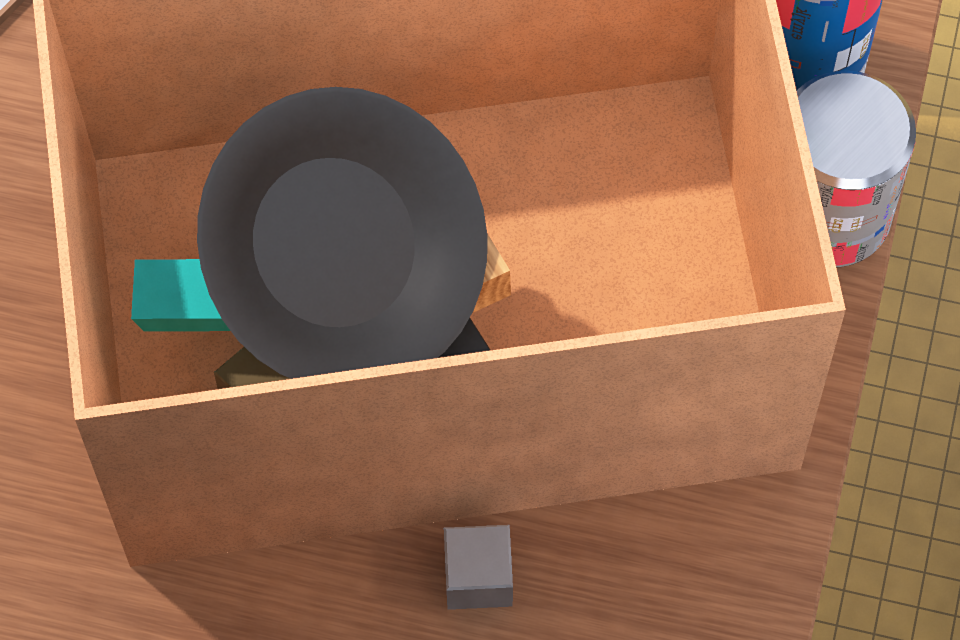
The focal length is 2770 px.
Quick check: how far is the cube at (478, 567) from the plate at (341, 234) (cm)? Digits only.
20
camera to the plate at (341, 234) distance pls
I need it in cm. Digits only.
146
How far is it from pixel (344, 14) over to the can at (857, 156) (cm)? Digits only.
29
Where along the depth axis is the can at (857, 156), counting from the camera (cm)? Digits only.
152
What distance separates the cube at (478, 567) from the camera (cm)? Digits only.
150
